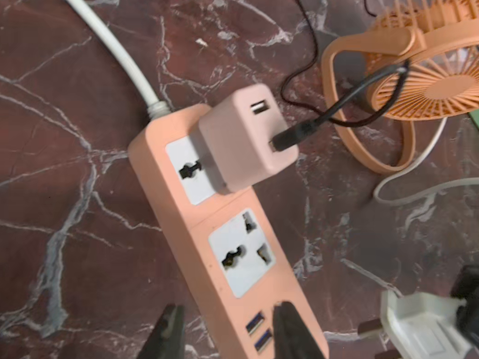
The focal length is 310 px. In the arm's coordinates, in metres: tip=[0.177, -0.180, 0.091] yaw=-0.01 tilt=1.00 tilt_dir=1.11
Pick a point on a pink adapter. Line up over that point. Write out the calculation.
Pink adapter: pixel (241, 138)
Where the gripper would land: (136, 300)
Error right in the picture ~ 0.017 m
Error up in the picture ~ 0.065 m
Picture right, in the arm's axes = (cos(yaw), sin(yaw)) = (cos(-0.01), sin(-0.01)) = (1.000, -0.010)
Picture up, in the arm's axes = (-sin(yaw), cos(yaw)) = (0.010, 1.000)
Move = error right * picture right + error up * picture up = 0.017 * (1.000, -0.010) + 0.065 * (0.010, 1.000) = (0.018, 0.065) m
Goal = tip + move = (0.177, -0.180) + (0.018, 0.065) = (0.195, -0.115) m
Length of the move = sqrt(0.018**2 + 0.065**2) = 0.067 m
Lined up already (within 0.02 m)? 0.067 >= 0.02, so no
